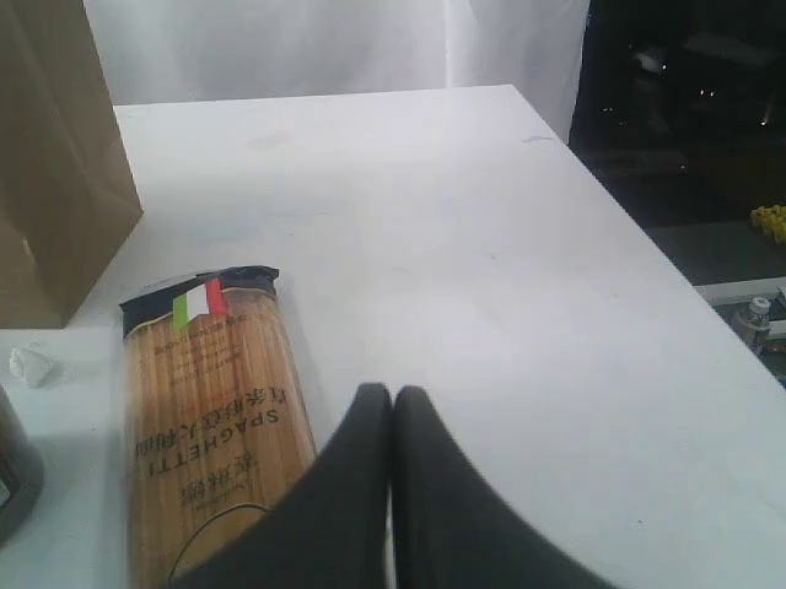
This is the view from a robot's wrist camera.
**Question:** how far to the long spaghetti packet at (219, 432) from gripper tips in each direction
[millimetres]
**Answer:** left by 78 mm, down by 98 mm and forward by 137 mm

